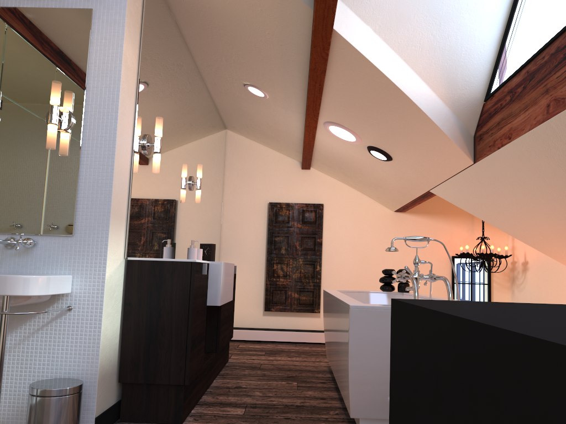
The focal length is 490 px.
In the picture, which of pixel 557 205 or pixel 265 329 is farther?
pixel 265 329

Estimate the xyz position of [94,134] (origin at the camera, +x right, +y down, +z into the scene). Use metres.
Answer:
(-0.93, -0.48, 2.41)

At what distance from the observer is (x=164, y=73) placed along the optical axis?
3178mm

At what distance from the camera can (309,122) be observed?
4055 mm

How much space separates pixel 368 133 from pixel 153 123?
1678mm

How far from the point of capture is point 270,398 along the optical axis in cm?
311

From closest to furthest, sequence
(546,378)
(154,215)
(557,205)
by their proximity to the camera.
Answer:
1. (546,378)
2. (557,205)
3. (154,215)

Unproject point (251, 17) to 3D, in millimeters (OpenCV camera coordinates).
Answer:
(-188, -1268, 2904)

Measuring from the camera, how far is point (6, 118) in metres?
2.41

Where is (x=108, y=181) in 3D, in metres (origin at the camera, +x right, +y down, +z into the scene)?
(-0.85, -0.24, 2.38)

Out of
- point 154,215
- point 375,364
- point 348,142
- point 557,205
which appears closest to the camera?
point 375,364

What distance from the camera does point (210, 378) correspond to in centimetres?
337

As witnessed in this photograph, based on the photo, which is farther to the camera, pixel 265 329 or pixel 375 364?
pixel 265 329

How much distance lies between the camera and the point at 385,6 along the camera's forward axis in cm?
269

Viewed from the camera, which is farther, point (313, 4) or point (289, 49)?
point (289, 49)

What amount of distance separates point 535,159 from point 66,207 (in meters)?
2.40

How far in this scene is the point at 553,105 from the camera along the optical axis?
2.27 meters

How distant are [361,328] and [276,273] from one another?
11.2 ft

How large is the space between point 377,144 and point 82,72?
2321 mm

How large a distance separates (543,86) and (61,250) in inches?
96.6

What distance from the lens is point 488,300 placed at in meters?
5.68

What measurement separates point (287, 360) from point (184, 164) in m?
1.98

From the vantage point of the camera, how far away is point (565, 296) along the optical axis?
452 cm
